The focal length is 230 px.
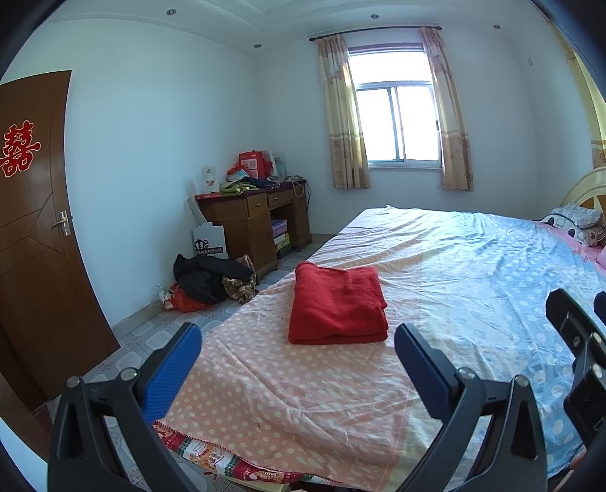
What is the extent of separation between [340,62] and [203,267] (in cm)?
254.0

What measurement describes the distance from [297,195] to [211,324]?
5.388 feet

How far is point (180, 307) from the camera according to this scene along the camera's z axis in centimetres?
162.0

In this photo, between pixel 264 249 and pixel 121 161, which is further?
pixel 264 249

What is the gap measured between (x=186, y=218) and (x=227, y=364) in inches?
72.14

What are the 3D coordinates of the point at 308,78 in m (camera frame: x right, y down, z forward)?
(0.153, -2.133, 2.129)

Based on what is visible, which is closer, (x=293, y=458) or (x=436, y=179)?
(x=293, y=458)

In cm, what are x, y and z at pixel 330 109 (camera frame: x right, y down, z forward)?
(37.7, -162.4, 211.6)

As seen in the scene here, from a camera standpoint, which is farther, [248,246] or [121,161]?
[248,246]

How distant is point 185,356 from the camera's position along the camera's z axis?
0.09 m

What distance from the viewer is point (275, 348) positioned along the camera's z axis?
40.2 cm

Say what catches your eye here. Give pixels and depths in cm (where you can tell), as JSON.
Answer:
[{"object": "brown door", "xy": [34, 235]}, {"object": "bed", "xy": [303, 397], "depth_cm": 30.7}, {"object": "red knit sweater", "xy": [336, 307], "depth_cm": 45.0}, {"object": "window", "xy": [398, 128]}, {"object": "wooden desk", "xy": [253, 223], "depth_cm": 188.4}]

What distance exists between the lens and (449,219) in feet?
3.80

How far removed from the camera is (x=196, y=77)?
1622mm

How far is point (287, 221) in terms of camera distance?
248.3 cm

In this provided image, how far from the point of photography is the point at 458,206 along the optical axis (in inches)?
75.73

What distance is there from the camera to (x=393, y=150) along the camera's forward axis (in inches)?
84.26

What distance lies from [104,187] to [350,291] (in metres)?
1.73
